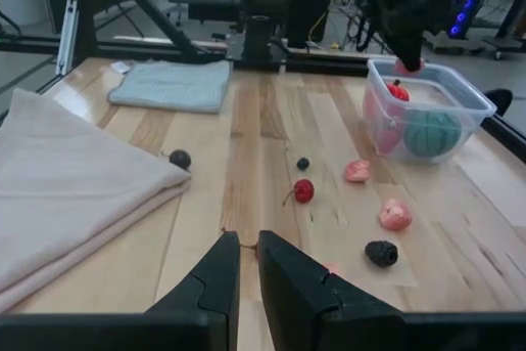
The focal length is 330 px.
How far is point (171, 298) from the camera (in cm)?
6.4
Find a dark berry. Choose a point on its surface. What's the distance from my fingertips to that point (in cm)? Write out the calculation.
Where the fingertips would meet: pixel (249, 242), depth ≈ 10.9 cm
Dark berry: pixel (382, 254), depth ≈ 28.4 cm
Ahead = object depth - fingertip depth = 28.4 - 10.9 = 17.5 cm
Right of the fingertips ≈ 13.2 cm
Down from the fingertips ≈ 4.0 cm
Straight-line distance = √(ahead² + right² + down²) = √(17.5² + 13.2² + 4.0²) = 22.3 cm
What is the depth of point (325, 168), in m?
0.411
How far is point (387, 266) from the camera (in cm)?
28.8
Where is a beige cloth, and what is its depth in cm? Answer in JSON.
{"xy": [57, 185], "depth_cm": 34.8}
